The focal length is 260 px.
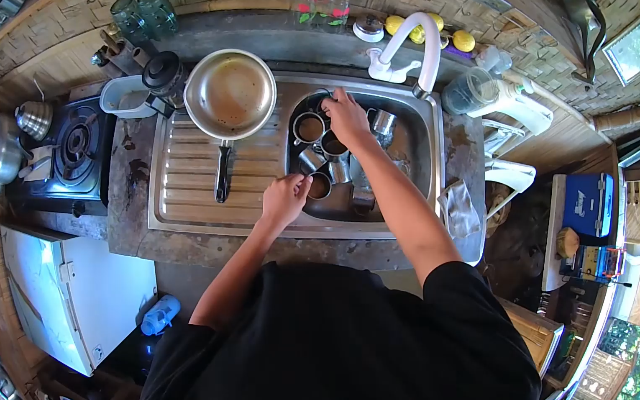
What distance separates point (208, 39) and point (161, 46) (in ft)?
0.393

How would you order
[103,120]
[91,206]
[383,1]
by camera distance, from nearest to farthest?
[383,1] < [103,120] < [91,206]

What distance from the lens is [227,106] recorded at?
539 millimetres

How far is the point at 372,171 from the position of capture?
1.460 ft

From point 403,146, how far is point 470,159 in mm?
201

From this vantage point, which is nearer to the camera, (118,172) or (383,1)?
(383,1)

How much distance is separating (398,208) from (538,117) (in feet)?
2.601

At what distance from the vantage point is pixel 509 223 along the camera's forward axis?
5.273ft

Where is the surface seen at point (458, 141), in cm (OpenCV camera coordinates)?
(38.6, -15.9, 62.9)

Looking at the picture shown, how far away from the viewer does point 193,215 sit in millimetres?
541

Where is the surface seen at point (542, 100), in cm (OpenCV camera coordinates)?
(81.7, -35.2, 61.9)

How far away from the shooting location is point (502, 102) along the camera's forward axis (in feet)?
2.042

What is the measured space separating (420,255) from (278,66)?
53.4cm

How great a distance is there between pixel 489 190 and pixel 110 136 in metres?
1.808

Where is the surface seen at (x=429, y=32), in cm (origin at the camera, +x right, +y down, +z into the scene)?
(14.7, -21.8, 26.2)

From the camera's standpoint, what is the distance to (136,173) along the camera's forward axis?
1.707ft

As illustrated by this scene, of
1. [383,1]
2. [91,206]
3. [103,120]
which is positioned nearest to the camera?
[383,1]

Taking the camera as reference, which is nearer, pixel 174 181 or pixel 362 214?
pixel 174 181

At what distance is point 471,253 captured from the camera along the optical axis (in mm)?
639

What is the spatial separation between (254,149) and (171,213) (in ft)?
0.827

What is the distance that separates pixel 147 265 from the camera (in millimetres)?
1166

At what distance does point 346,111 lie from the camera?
1.610 feet
